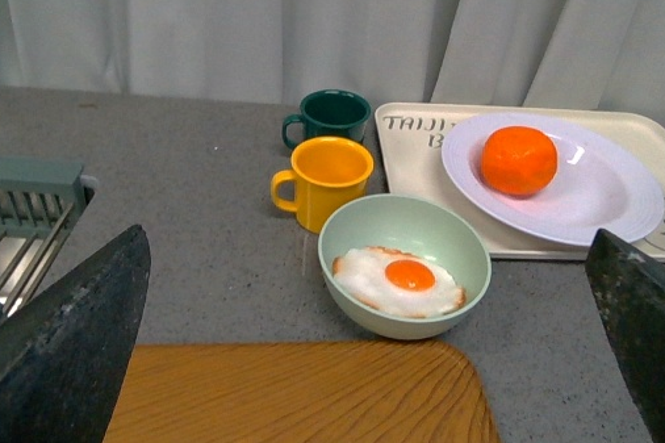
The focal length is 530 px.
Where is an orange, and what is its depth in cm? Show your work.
Location: (517, 158)
Edges: (480, 162), (557, 162)
Size in pixels = 557 - 480 = 77 px
Actual size: about 7.6 cm
Distance from the camera = focal length * actual size / size in pixels = 530 * 7.6 / 77 = 52.3 cm
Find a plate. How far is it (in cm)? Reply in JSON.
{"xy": [606, 195], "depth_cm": 57.6}
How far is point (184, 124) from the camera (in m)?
0.659
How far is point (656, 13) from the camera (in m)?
0.626
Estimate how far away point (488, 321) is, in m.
0.431
